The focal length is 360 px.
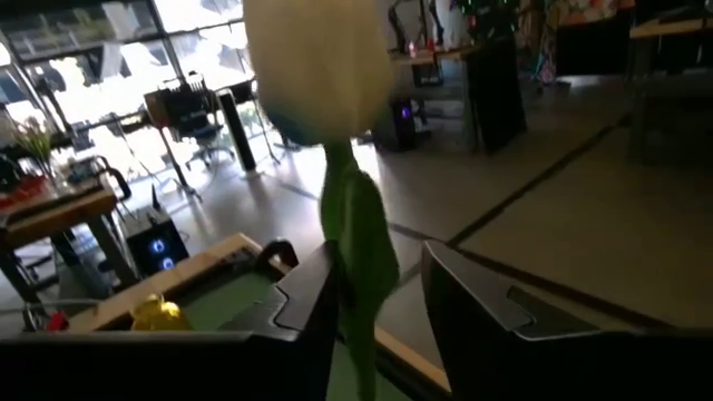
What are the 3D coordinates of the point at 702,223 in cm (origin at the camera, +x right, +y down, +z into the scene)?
(162.0, 12.0, 166.7)

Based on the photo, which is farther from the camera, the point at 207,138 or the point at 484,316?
the point at 207,138

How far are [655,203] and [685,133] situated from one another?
902mm

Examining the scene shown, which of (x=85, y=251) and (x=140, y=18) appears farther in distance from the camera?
(x=140, y=18)

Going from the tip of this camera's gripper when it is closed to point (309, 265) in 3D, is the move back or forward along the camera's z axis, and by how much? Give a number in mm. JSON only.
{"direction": "back", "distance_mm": 24}

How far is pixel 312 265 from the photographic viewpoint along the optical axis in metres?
0.085

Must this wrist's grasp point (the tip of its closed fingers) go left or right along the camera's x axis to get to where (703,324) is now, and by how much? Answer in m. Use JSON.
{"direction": "right", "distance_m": 1.186}

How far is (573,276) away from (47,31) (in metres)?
4.988

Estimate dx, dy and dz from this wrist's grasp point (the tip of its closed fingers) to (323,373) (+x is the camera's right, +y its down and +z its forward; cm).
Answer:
(-1.7, 2.0, -3.0)

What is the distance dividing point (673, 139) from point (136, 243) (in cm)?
343.2

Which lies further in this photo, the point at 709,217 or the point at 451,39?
the point at 451,39

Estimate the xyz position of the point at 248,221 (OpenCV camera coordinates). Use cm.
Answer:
(-84.4, 18.7, 290.4)

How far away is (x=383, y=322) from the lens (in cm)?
160.5

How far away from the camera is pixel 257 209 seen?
307.8 centimetres

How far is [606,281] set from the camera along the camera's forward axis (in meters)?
1.500

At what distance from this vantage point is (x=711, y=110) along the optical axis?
2.040 metres

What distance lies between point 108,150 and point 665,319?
14.818 ft

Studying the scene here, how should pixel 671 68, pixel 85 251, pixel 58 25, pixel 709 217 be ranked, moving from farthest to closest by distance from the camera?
pixel 58 25
pixel 85 251
pixel 671 68
pixel 709 217

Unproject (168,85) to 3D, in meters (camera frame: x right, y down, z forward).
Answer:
(-1.887, -1.144, 3.657)

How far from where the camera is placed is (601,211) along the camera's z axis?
194.4cm

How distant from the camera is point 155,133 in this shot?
3961 mm

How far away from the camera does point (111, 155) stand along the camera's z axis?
375.9cm

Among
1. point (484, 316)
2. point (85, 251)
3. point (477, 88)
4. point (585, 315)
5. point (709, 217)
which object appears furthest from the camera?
point (477, 88)

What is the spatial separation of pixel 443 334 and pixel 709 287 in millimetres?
1853

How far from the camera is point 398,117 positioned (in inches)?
134.94

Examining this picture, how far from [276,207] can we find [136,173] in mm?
1951

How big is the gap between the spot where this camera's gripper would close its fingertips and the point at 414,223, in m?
2.243
